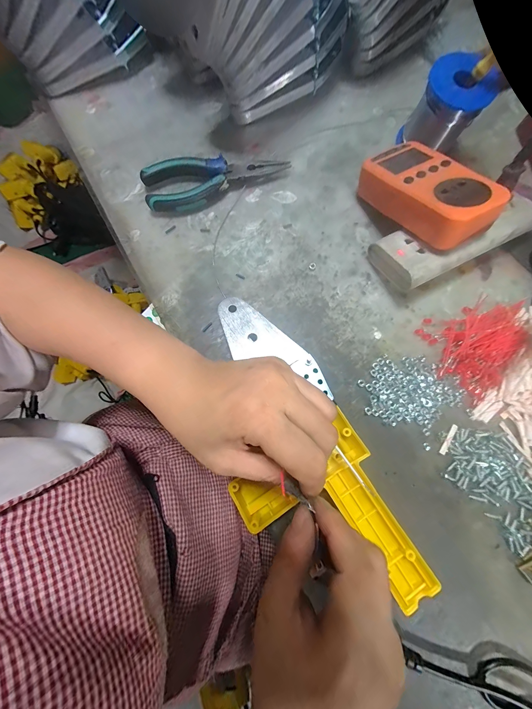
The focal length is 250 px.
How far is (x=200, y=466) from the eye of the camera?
13.11 inches

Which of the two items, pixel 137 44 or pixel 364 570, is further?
pixel 137 44

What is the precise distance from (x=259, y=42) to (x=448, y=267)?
278 mm

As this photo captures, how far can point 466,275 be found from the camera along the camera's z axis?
27.4 centimetres

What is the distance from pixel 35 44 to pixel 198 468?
1.665ft

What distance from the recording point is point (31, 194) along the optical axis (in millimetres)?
999

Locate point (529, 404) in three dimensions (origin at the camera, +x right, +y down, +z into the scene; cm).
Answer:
(25.0, 4.7, 24.0)

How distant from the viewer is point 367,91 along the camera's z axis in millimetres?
319

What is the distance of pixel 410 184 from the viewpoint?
0.759 ft

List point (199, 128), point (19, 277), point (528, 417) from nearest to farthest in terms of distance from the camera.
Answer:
point (19, 277)
point (528, 417)
point (199, 128)

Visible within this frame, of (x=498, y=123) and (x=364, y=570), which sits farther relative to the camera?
(x=498, y=123)

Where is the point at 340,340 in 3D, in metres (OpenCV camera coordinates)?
(0.077, -0.014, 0.259)

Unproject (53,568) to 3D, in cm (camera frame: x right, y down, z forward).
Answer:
(-13.0, 13.1, 15.5)

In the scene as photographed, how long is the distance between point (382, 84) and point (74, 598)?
1.910 feet

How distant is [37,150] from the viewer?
104.6cm

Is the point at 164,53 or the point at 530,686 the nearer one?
the point at 530,686

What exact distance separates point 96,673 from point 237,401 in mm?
183

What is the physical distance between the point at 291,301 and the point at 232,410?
16.8 cm

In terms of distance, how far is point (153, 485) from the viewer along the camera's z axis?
293 millimetres

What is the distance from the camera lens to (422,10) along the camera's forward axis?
289 mm

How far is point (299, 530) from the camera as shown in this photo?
0.492 feet

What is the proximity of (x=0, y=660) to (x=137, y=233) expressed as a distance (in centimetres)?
32.0

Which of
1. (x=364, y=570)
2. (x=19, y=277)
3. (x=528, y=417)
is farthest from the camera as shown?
(x=528, y=417)
